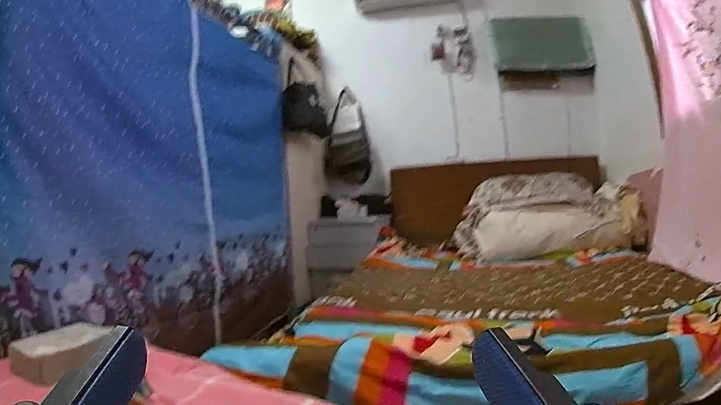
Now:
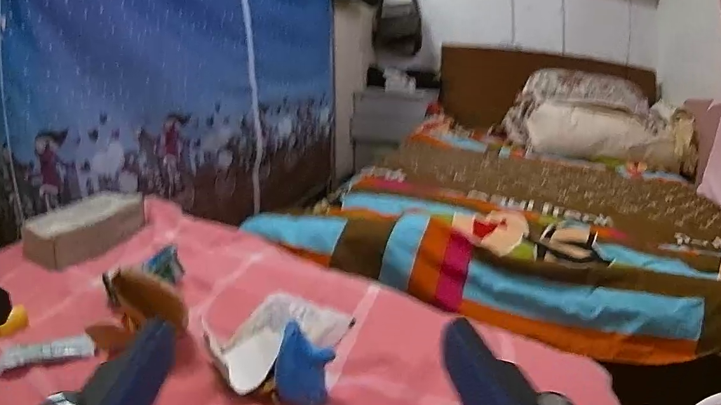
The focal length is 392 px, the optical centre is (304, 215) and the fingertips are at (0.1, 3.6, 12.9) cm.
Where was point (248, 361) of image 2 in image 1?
out of view
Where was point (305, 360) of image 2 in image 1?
out of view
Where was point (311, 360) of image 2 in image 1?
out of view
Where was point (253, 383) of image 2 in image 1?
out of view
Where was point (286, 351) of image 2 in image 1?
out of view
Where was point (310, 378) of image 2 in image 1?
out of view
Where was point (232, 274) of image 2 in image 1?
[192, 394]
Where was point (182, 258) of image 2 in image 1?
[150, 381]
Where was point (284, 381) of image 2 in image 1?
out of view
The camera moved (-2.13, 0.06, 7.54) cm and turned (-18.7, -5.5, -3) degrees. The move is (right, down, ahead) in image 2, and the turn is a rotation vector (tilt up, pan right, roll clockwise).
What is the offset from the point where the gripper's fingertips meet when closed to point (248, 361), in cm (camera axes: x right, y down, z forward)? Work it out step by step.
Match in image 1: out of view, so can't triangulate
Estimated depth ≈ 20.3 cm
Right of the camera ≈ -3.0 cm
Down from the camera ≈ 8.0 cm
Offset = (right, down, depth) − fingertips = (-3.0, 8.0, 20.3) − (0.1, 3.6, 12.9) = (-3.1, 4.4, 7.4) cm
Is that point where the fingertips would close? no
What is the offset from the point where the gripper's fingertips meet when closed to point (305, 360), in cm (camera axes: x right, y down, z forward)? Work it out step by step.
Match in image 1: out of view, so can't triangulate
Estimated depth ≈ 17.9 cm
Right of the camera ≈ 0.1 cm
Down from the camera ≈ 7.0 cm
Offset = (right, down, depth) − fingertips = (0.1, 7.0, 17.9) − (0.1, 3.6, 12.9) = (0.0, 3.4, 5.0) cm
Is that point where the fingertips would close? no
